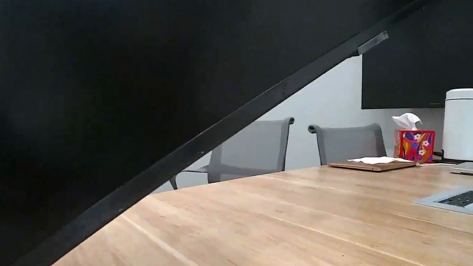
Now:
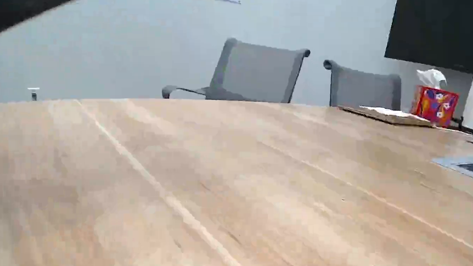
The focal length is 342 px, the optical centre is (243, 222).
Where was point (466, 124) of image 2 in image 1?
[447, 155]
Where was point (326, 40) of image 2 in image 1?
[307, 102]
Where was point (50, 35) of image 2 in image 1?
hidden
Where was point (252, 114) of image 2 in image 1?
[256, 189]
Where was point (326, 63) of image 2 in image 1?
[310, 128]
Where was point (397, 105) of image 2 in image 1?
[381, 151]
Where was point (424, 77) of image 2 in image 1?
[400, 122]
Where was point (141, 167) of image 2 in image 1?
[183, 257]
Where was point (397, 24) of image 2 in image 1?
[367, 78]
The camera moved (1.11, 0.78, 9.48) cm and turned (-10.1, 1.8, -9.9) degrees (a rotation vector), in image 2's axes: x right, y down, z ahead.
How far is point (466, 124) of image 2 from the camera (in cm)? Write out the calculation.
In image 1: (447, 155)
Lens distortion: too large to triangulate
Depth by eye ≈ 107.8 cm
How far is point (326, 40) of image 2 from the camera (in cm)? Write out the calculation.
In image 1: (307, 102)
Lens distortion: too large to triangulate
Depth by eye ≈ 188.7 cm
